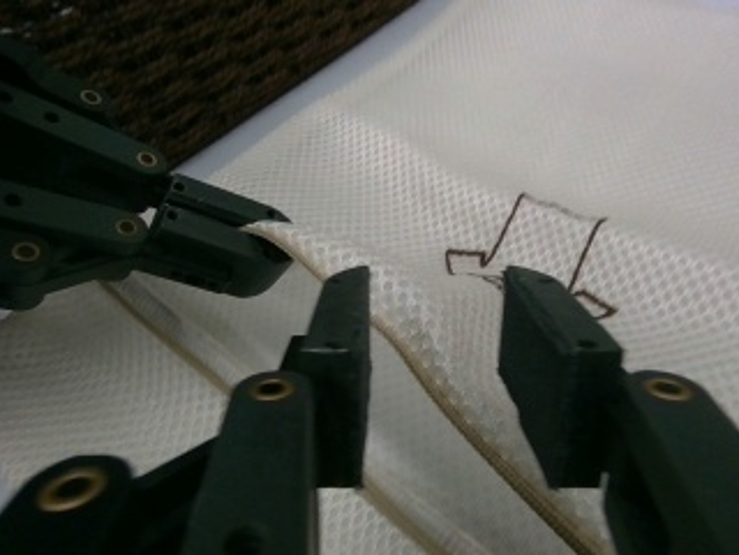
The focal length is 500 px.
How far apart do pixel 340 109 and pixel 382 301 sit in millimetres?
171

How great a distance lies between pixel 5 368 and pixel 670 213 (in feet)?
0.822

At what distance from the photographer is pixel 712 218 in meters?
0.183

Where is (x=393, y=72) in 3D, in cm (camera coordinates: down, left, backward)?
(-11.4, -1.4, -27.8)

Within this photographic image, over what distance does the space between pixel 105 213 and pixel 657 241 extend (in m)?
0.177

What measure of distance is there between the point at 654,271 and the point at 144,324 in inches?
7.28

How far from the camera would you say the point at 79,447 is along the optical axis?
0.166m

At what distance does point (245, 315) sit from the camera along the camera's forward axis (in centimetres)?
18.6

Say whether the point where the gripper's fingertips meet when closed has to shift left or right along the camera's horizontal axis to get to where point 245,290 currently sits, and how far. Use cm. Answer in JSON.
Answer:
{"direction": "left", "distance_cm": 5.2}

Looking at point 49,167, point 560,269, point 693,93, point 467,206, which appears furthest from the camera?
point 693,93

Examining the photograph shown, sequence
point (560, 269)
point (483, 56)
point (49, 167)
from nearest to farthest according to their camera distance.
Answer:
1. point (49, 167)
2. point (560, 269)
3. point (483, 56)

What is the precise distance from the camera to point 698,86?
23.0 centimetres

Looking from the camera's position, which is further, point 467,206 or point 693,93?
point 693,93

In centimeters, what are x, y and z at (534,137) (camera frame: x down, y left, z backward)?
(-6.4, -7.6, -22.7)

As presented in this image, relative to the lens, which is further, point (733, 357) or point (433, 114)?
point (433, 114)

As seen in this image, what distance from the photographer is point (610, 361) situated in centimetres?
7.1

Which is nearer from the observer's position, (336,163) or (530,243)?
(530,243)

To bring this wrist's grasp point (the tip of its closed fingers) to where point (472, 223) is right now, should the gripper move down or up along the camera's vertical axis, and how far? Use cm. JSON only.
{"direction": "up", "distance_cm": 2.8}

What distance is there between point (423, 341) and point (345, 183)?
132 millimetres

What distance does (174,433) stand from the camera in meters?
0.165

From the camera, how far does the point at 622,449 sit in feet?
0.221

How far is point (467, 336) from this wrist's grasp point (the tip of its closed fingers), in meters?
0.062

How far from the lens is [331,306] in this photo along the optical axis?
87mm

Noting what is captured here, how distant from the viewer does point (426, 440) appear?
14.5 centimetres

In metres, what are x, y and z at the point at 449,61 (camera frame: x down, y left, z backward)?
(-0.121, -0.045, -0.279)

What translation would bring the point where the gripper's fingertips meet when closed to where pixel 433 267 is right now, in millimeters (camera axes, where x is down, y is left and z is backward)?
(-10, -10, -77)

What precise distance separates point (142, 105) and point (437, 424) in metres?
0.190
